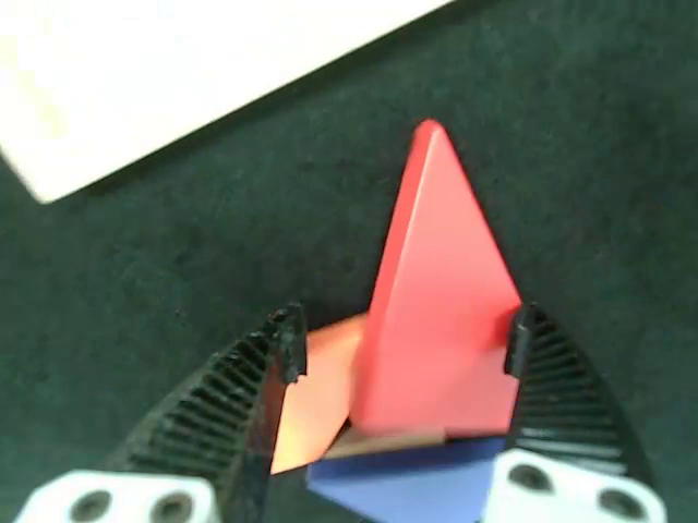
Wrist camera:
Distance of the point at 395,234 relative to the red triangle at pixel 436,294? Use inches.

About 0.7 in apart.

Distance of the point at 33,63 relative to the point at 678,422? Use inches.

About 7.3 in apart.

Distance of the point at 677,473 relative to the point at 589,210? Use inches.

About 4.0 in apart.

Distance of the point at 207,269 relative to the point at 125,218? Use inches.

About 0.9 in apart.

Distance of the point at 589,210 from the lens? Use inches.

Somewhere near 4.5 in.

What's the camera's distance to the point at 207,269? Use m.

Estimated at 0.121 m.

